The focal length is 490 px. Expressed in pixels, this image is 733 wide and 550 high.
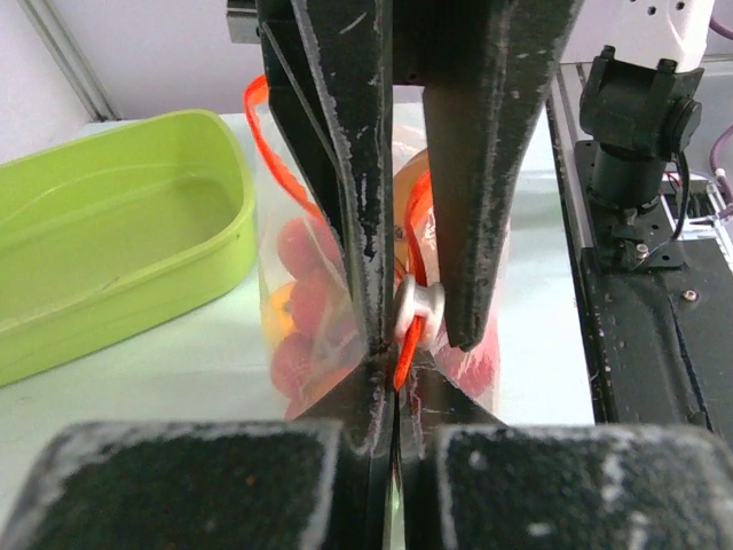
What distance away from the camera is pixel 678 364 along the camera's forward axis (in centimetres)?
34.6

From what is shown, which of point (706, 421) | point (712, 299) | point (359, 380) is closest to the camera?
point (359, 380)

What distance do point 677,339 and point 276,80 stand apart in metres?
0.362

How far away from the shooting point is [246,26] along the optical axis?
0.129m

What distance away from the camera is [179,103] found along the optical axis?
84.5cm

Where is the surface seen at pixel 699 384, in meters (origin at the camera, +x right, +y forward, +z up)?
(0.237, 0.330, -0.078)

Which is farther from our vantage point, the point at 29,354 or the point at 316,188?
the point at 29,354

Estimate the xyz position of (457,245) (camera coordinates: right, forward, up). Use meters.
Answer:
(0.019, 0.099, 0.006)

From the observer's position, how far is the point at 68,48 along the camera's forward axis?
2.593ft

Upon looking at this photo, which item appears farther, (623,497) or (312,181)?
(312,181)

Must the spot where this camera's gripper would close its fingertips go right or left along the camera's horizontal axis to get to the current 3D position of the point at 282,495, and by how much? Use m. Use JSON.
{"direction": "left", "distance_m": 0.016}

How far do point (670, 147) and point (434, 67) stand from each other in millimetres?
356

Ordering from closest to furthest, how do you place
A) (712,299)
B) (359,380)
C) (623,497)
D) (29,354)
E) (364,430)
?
(623,497) → (364,430) → (359,380) → (712,299) → (29,354)

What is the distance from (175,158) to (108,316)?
0.865 feet

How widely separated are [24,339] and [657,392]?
48.3 cm

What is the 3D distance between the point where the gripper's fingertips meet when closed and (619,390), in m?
0.268

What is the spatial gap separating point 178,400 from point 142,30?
2.001 ft

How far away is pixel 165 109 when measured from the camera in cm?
85.8

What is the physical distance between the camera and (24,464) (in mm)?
397

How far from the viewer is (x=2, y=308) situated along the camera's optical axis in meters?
0.524

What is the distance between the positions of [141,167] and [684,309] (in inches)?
23.69

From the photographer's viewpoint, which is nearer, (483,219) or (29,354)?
(483,219)

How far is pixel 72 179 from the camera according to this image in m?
0.603

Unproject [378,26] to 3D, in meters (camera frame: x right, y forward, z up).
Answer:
(0.002, 0.082, 0.041)

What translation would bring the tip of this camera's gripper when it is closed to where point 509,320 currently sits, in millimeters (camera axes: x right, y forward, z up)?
(110, 257, -19)

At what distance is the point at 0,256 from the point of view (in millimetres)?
588

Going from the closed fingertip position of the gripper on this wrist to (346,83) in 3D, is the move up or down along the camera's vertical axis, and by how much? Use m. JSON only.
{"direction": "up", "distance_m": 0.052}
